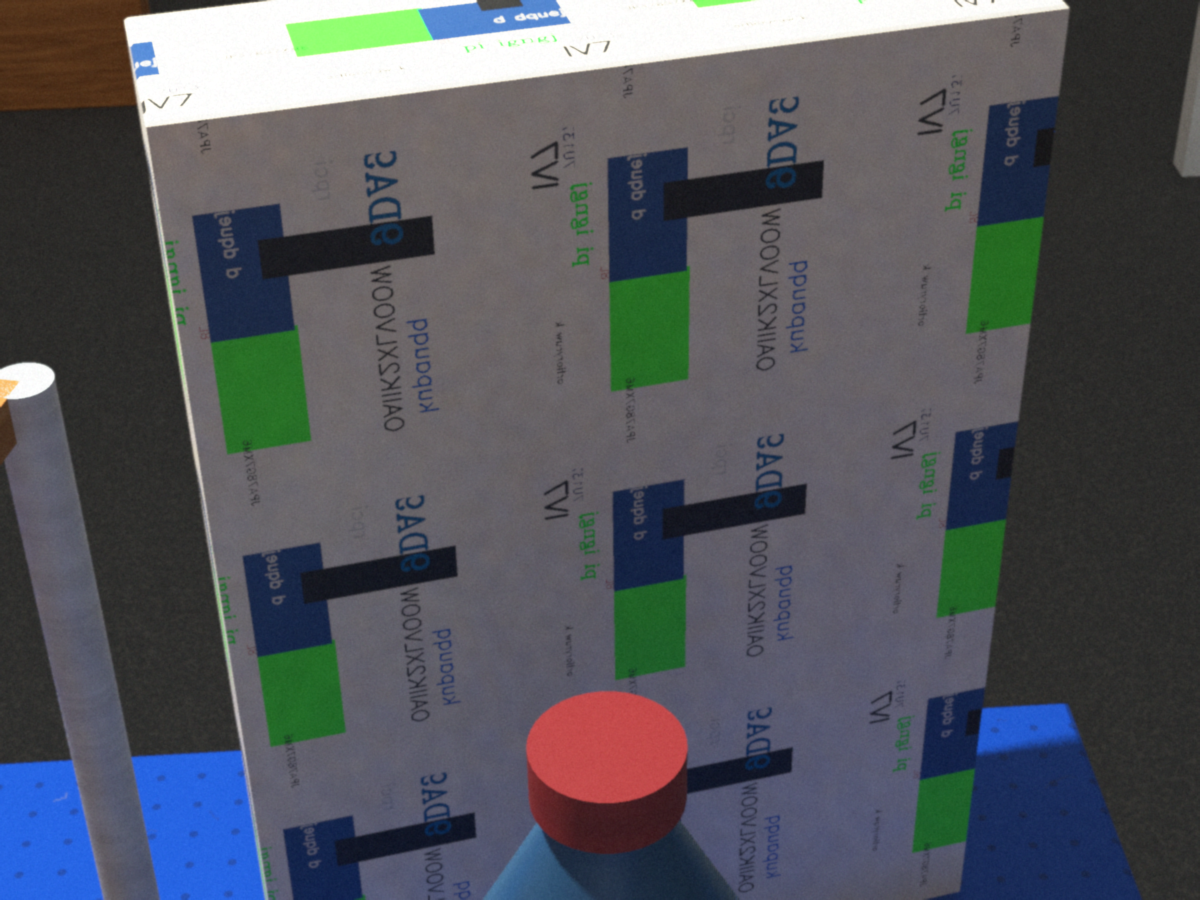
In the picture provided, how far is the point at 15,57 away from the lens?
2.69 metres

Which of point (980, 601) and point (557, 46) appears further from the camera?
point (980, 601)

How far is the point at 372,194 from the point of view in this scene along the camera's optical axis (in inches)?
16.96

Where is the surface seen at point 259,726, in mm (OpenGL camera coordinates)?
(-85, -69, -504)

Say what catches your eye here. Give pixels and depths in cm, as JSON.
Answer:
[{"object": "box", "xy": [604, 408], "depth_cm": 47.8}]

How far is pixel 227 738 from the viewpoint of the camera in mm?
1718

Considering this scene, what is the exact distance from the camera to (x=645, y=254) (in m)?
0.46

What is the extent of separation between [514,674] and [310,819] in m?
0.07

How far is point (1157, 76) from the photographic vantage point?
2.77 metres

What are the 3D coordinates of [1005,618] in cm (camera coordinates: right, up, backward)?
(36.7, -15.3, -183.1)

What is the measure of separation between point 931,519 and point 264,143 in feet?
0.68

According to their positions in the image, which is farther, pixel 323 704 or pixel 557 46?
pixel 323 704

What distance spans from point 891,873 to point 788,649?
0.336ft

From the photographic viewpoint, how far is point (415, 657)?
19.89 inches

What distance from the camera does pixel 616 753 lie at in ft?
1.23

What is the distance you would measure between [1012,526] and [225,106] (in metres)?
1.61

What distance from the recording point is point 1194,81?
2.46 m

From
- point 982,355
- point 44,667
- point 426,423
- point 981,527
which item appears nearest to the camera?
point 426,423
